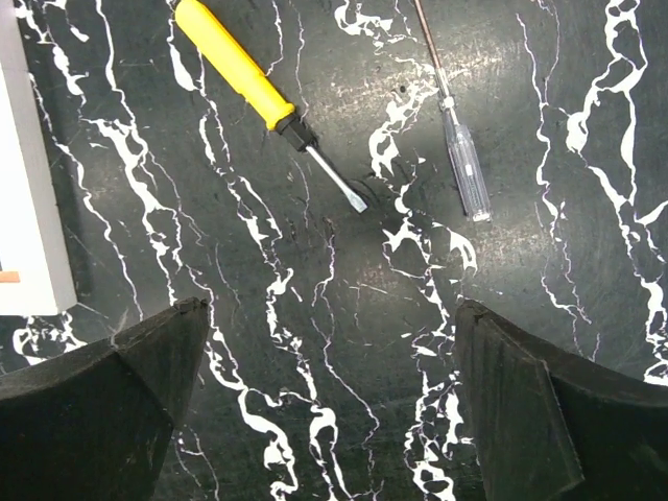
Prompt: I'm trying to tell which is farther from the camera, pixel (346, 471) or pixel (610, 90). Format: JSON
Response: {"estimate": "pixel (346, 471)"}

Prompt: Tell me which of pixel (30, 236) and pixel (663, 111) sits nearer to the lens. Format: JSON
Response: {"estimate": "pixel (663, 111)"}

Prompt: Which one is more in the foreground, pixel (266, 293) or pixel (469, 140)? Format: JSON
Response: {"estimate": "pixel (469, 140)"}

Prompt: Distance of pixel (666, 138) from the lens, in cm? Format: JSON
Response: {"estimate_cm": 23.6}

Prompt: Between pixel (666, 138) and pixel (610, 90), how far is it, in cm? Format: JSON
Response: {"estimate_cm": 4.1}

